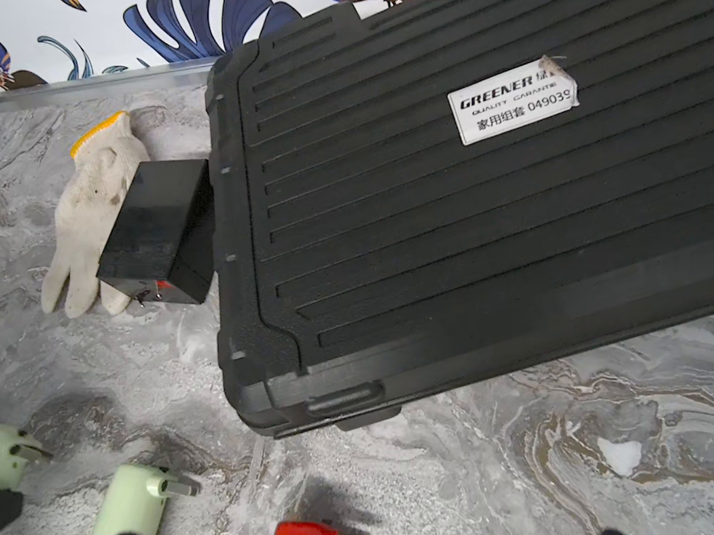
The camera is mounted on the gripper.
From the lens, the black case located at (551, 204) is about 23.2 centimeters away.
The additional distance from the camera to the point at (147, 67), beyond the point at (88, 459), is 22.9 centimeters.
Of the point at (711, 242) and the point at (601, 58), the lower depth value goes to the point at (711, 242).
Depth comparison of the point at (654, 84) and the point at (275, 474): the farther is the point at (275, 474).
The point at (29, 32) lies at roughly 56.0 centimeters from the camera.
